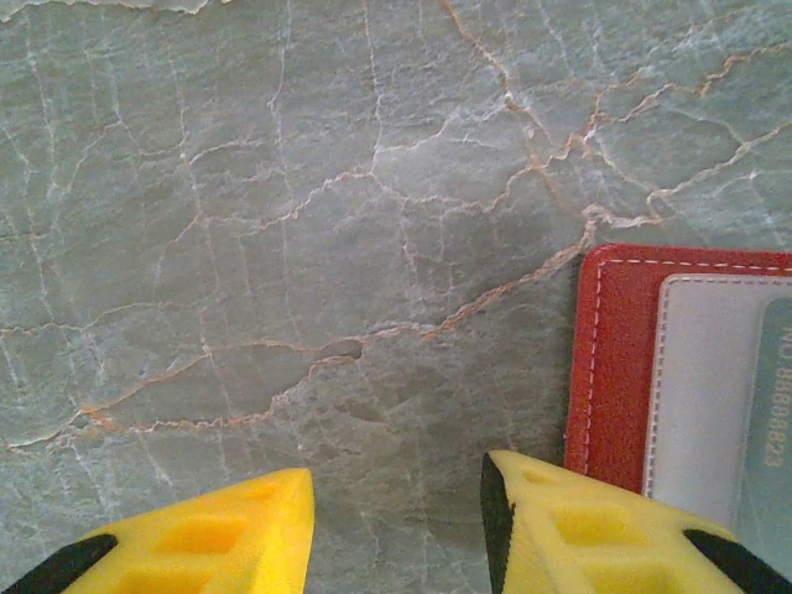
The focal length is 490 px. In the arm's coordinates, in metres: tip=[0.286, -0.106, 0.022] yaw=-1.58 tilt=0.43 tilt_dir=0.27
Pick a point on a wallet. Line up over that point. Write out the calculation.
Wallet: pixel (681, 420)
Spot straight below the gripper: (404, 454)
Gap right in the image ≈ 0.055 m
Gap up in the image ≈ 0.011 m
Image right, in the arm's axes = (cos(yaw), sin(yaw)) = (cos(-1.58), sin(-1.58)) = (-0.009, -1.000)
Image up, in the arm's axes = (-sin(yaw), cos(yaw)) = (1.000, -0.009)
Move = gap right × image right + gap up × image up = 0.055 × (-0.009, -1.000) + 0.011 × (1.000, -0.009) = (0.011, -0.055) m
New position = tip + move = (0.286, -0.106) + (0.011, -0.055) = (0.297, -0.161) m
Length of the move = √(0.011² + (-0.055)²) = 0.056 m
Lined up to begin with (within 0.02 m)? 0.056 ≥ 0.02, so no
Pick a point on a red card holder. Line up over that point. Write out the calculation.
Red card holder: pixel (623, 275)
Spot straight below the gripper: (404, 454)
Gap right in the image ≈ 0.043 m
Gap up in the image ≈ 0.038 m
Image right, in the arm's axes = (cos(yaw), sin(yaw)) = (cos(-1.58), sin(-1.58)) = (-0.009, -1.000)
Image up, in the arm's axes = (-sin(yaw), cos(yaw)) = (1.000, -0.009)
Move = gap right × image right + gap up × image up = 0.043 × (-0.009, -1.000) + 0.038 × (1.000, -0.009) = (0.038, -0.043) m
New position = tip + move = (0.286, -0.106) + (0.038, -0.043) = (0.324, -0.149) m
Length of the move = √(0.038² + (-0.043)²) = 0.057 m
Lined up to begin with (within 0.02 m)? 0.057 ≥ 0.02, so no
